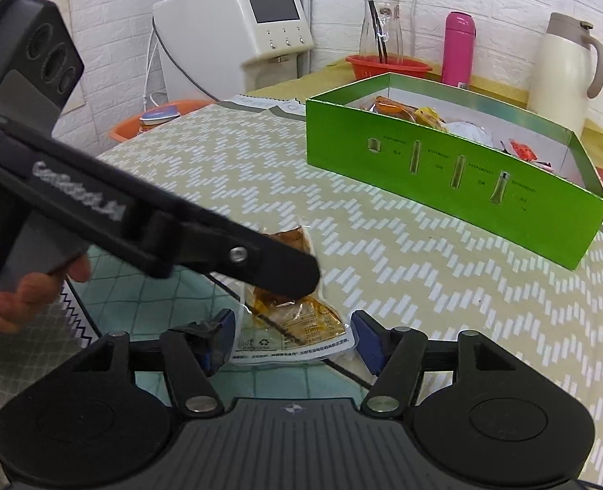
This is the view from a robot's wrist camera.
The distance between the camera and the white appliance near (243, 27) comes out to 0.56 m.
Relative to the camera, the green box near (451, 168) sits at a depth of 0.21 m.
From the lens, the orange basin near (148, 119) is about 0.68 m away.
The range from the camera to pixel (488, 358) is 0.08 m.
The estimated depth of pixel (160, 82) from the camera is 0.90 m.
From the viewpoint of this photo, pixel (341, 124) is 0.26 m away.
